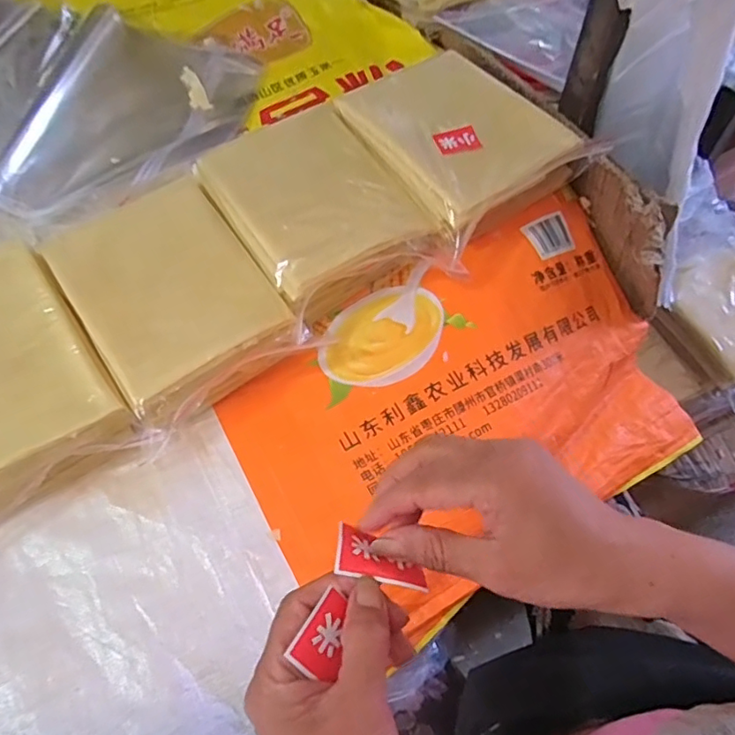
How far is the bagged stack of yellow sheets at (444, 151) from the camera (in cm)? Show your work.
Edge pixels: (338, 98), (463, 246)
Real size ≈ 18.5 cm
Size in the image = √((463 − 338)² + (246 − 98)²) = 194 px
Focal length ≈ 550 px
Depth = focal length × real size / size in the image = 550 × 18.5 / 194 = 52.4 cm
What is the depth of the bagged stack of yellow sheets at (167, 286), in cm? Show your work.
Edge pixels: (121, 207), (229, 392)
Real size ≈ 18.3 cm
Size in the image = √((229 − 121)² + (392 − 207)²) = 214 px
Depth = focal length × real size / size in the image = 550 × 18.3 / 214 = 47.0 cm
